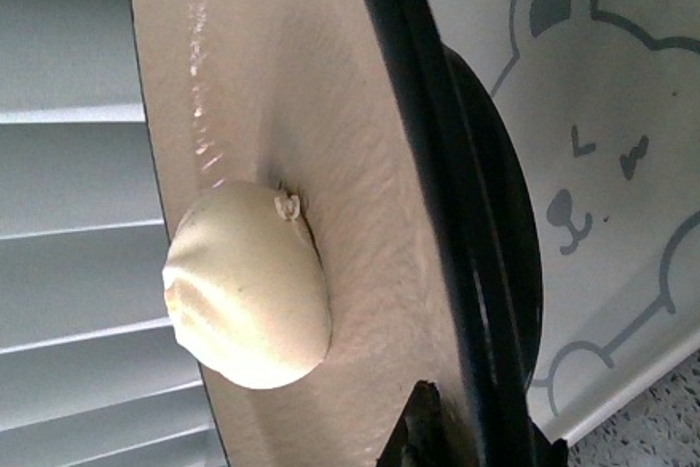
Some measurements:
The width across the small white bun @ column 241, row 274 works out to 4.0 centimetres.
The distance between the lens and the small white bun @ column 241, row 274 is 15.6 centimetres.
